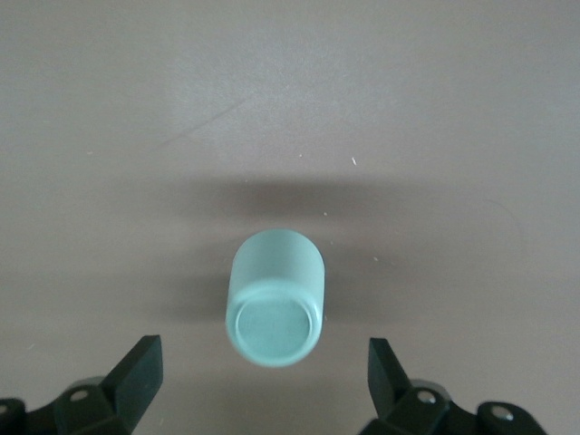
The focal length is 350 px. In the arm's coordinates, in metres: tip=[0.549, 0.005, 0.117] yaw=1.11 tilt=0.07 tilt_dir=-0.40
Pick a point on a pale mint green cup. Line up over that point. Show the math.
Pale mint green cup: pixel (276, 280)
Going straight down, the gripper lands at: (272, 314)
Offset right in the picture: about 0.003 m
Offset up in the picture: about 0.018 m
Picture right, in the arm's axes = (cos(yaw), sin(yaw)) = (cos(1.11), sin(1.11)) = (0.445, 0.896)
Picture up, in the arm's axes = (-sin(yaw), cos(yaw)) = (-0.896, 0.445)
Move = offset right * picture right + offset up * picture up = 0.003 * (0.445, 0.896) + 0.018 * (-0.896, 0.445) = (-0.015, 0.011) m
Goal = tip + move = (0.549, 0.005) + (-0.015, 0.011) = (0.534, 0.016) m
Length of the move = sqrt((-0.015)^2 + 0.011^2) = 0.019 m
Lined up before the move (within 0.02 m)? 0.019 < 0.02, so yes
